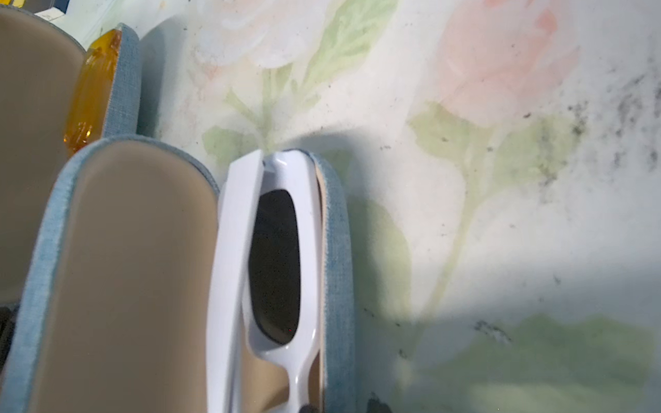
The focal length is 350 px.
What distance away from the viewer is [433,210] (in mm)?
117

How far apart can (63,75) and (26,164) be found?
0.056 metres

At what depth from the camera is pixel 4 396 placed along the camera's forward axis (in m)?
0.082

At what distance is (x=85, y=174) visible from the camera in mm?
101

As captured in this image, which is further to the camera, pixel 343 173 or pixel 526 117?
pixel 343 173

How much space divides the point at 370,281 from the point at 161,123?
0.168m

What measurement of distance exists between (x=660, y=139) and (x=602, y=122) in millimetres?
14

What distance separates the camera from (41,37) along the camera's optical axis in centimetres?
21.5

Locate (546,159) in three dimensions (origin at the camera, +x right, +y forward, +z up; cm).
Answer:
(6.5, 10.3, 1.3)

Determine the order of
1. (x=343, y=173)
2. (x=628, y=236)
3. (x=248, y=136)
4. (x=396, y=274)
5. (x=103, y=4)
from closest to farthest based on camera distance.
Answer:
(x=628, y=236)
(x=396, y=274)
(x=343, y=173)
(x=248, y=136)
(x=103, y=4)

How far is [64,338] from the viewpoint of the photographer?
8.9 centimetres

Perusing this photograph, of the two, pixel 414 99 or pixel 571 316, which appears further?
pixel 414 99

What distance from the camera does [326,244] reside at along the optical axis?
110 mm

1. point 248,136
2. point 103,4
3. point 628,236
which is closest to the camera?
point 628,236

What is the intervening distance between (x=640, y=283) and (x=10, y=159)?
0.284 m

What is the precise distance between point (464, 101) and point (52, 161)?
0.231 m

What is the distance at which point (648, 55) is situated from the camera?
0.095 m

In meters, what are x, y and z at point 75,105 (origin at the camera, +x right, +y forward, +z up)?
(-0.150, 0.211, 0.055)

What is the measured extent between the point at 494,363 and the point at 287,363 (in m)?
0.061

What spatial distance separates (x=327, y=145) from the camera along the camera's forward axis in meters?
0.147

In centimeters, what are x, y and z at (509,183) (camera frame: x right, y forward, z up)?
(5.6, 10.7, 0.7)

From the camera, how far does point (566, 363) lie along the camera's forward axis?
0.090 metres
